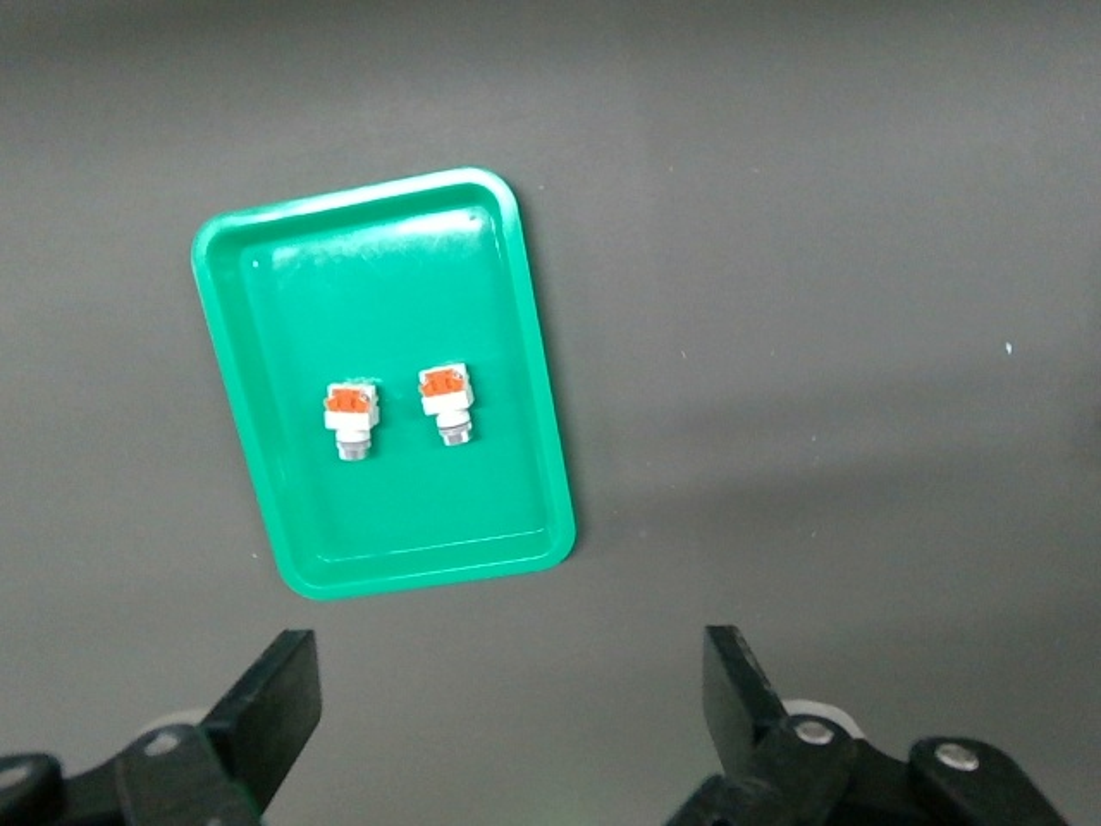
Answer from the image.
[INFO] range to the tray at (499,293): 548 millimeters
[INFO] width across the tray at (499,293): 264 millimeters
